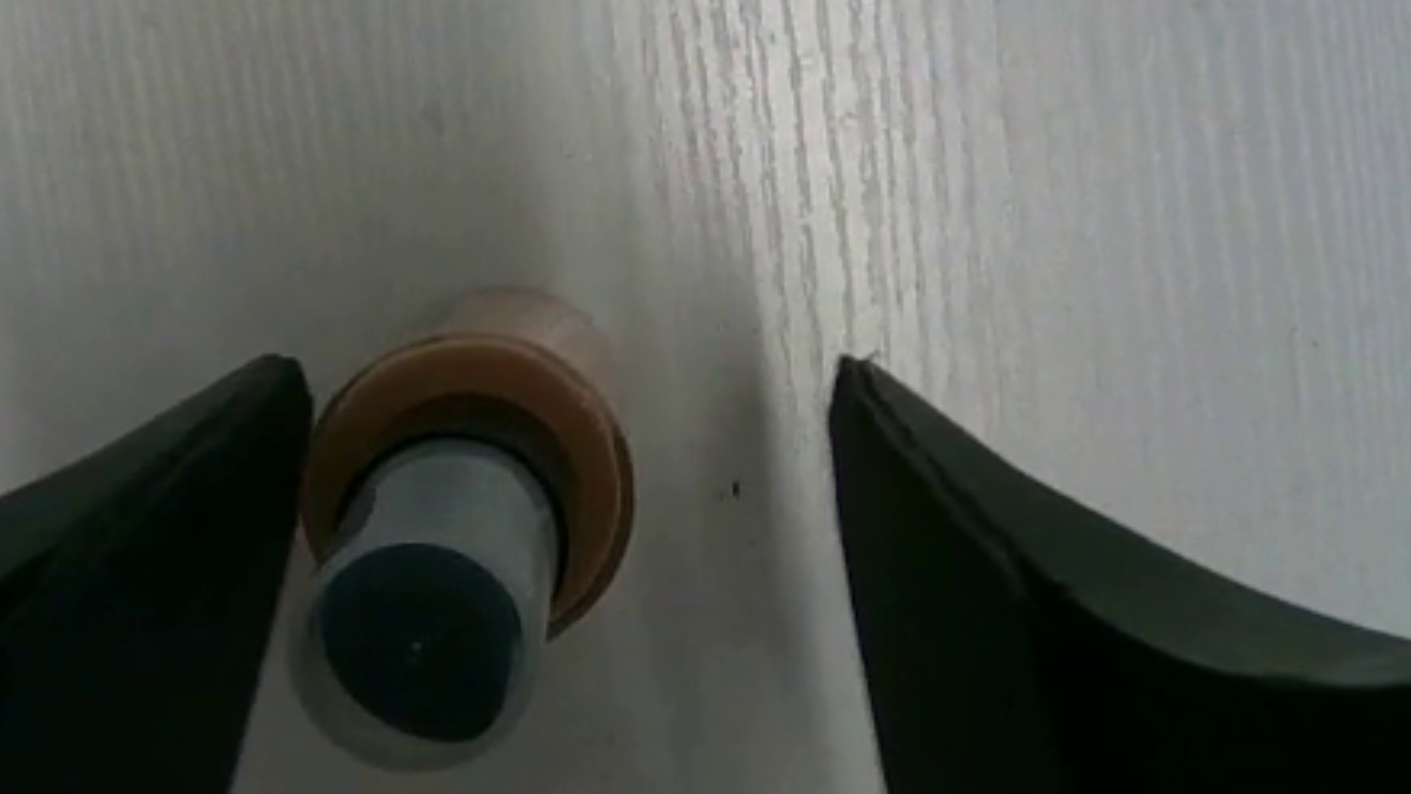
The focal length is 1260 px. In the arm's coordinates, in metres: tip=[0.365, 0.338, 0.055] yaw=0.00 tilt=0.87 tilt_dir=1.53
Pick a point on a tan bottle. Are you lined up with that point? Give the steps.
Tan bottle: at (503, 425)
Going straight down, the gripper lands at: (564, 390)
Offset right in the picture: about -0.006 m
Offset up in the picture: about 0.000 m
Picture right, in the arm's axes = (cos(yaw), sin(yaw)) = (cos(0.00), sin(0.00)) = (1.000, 0.000)
Picture up, in the arm's axes = (-sin(yaw), cos(yaw)) = (0.000, 1.000)
Move = offset right * picture right + offset up * picture up = -0.006 * (1.000, 0.000) + 0.000 * (0.000, 1.000) = (-0.006, 0.000) m
Target = tip + move = (0.365, 0.338) + (-0.006, 0.000) = (0.359, 0.338) m
Distance to move = sqrt((-0.006)^2 + 0.000^2) = 0.006 m
Lined up (within 0.02 m)? 0.006 < 0.02, so yes
